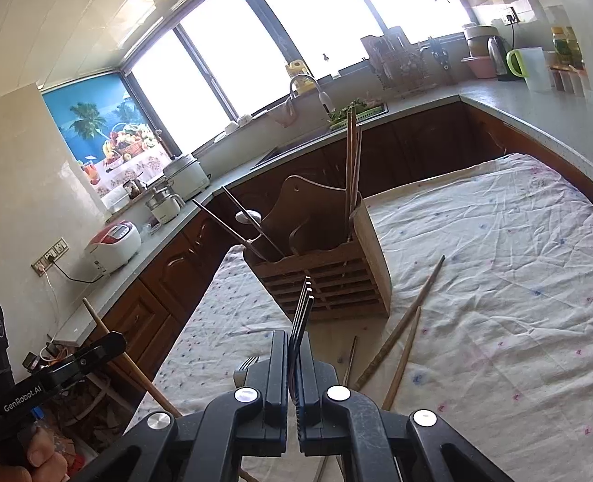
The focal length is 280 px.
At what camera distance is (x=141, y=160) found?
1981 millimetres

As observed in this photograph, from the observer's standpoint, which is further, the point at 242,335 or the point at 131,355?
the point at 131,355

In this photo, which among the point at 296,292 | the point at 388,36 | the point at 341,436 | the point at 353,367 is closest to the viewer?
the point at 341,436

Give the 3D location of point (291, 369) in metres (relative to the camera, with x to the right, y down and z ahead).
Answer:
(-0.002, 0.047, 0.097)

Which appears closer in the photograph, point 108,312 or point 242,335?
point 242,335

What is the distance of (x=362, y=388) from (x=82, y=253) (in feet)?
5.466

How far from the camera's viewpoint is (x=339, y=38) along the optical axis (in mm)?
1526

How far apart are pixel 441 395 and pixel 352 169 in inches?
9.66

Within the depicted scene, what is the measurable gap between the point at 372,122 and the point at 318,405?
127.9 centimetres

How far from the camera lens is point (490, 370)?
0.198 meters

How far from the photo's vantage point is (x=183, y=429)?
6.3cm

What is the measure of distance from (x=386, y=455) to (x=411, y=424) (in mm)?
15

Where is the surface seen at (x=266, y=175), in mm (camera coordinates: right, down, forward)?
(-154, -347, 1455)

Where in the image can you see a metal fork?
(302, 313)

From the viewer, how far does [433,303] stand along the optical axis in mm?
305

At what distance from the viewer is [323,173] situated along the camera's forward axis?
4.499 ft

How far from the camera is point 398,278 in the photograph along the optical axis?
1.217 ft

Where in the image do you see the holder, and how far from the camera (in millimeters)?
[327, 281], 322 millimeters

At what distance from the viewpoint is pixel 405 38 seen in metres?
1.193
